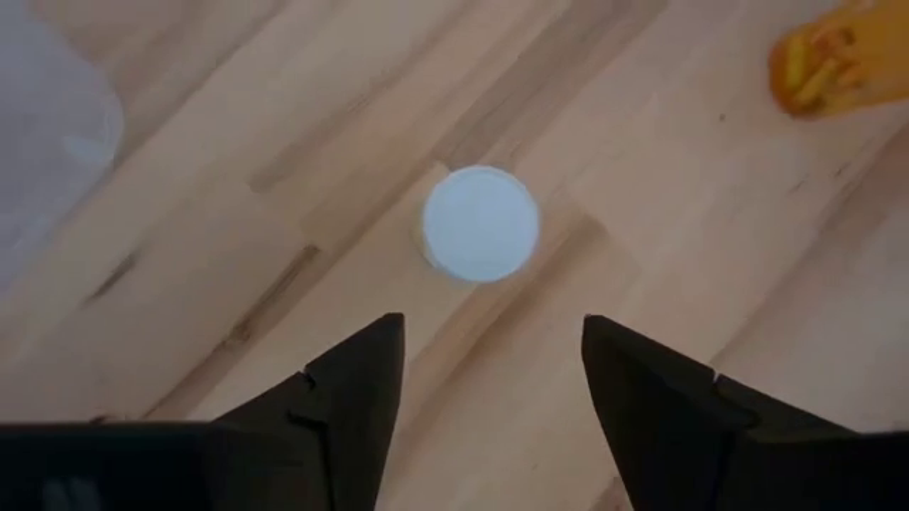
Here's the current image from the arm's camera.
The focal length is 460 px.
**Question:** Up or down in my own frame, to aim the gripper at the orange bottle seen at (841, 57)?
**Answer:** It's up.

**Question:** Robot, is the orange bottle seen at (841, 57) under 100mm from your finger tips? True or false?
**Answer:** false

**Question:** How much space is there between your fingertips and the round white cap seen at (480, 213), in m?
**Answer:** Close to 0.030m.

